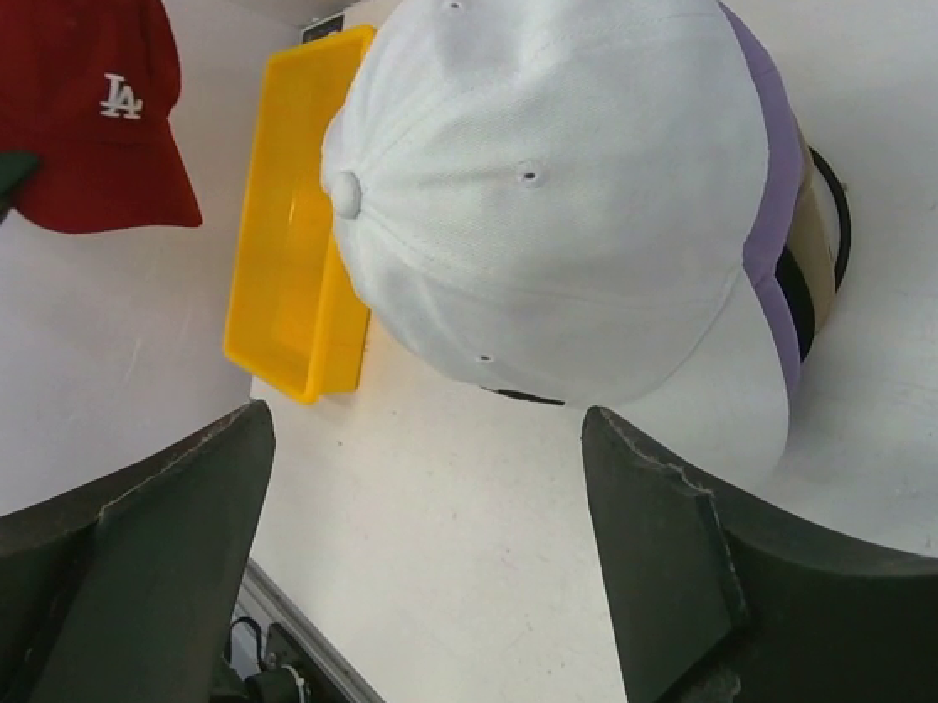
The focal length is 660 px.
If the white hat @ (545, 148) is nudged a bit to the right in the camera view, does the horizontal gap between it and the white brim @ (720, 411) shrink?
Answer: yes
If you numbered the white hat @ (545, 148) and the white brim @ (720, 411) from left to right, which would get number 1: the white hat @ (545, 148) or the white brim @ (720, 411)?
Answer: the white hat
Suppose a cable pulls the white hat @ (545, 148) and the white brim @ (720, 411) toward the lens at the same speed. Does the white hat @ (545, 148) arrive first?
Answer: yes
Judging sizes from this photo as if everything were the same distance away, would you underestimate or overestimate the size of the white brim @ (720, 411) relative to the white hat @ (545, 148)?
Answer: underestimate
